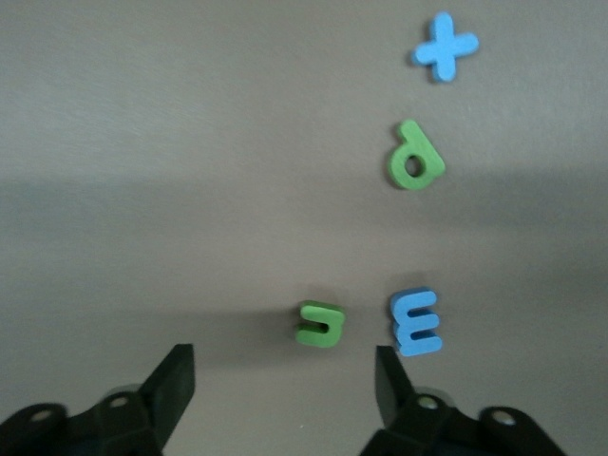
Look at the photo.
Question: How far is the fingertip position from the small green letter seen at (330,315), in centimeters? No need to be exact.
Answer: 4 centimeters

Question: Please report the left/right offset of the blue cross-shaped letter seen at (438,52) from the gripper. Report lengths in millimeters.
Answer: 73 millimeters to the right

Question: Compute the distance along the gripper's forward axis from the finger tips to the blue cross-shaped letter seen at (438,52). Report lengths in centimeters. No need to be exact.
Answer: 2 centimeters

